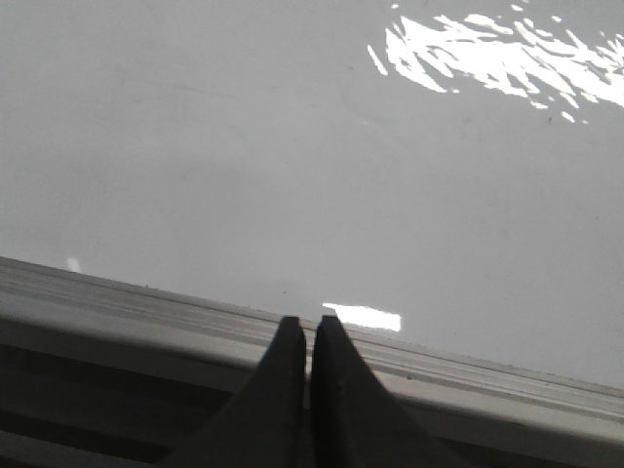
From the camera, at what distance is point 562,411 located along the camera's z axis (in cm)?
17.1

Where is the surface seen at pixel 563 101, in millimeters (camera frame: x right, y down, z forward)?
(96, -43, 187)

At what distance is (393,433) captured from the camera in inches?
2.74

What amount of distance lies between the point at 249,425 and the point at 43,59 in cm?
16.5

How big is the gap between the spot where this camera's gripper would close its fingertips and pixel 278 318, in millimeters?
59

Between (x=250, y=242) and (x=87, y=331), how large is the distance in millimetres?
62

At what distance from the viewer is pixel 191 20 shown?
0.18 meters

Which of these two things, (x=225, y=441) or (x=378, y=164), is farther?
(x=378, y=164)

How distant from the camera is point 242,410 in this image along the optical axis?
74 mm

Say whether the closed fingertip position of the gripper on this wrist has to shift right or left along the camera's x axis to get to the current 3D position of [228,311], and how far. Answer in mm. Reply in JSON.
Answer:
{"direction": "left", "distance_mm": 30}

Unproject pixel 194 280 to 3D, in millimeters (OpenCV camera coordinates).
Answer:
(-43, 24, 174)

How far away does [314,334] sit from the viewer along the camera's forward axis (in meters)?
0.10

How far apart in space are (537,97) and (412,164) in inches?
2.17

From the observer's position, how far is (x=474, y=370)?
173 millimetres

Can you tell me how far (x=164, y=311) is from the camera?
0.17 m

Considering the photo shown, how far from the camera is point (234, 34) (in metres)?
0.18

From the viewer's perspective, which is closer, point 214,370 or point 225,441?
point 225,441

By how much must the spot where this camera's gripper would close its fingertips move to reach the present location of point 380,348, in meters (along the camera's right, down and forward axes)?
(0.025, 0.015, 0.057)

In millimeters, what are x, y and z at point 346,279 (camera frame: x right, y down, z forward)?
(12, 24, 177)

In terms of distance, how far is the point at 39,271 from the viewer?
171 mm

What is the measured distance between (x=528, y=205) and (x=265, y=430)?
0.15 m

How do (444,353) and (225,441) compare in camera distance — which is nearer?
(225,441)

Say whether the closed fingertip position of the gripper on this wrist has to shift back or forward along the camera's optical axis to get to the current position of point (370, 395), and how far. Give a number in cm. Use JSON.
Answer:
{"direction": "back", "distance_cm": 3.7}

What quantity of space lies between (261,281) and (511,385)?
97 millimetres

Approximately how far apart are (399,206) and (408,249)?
0.054ft
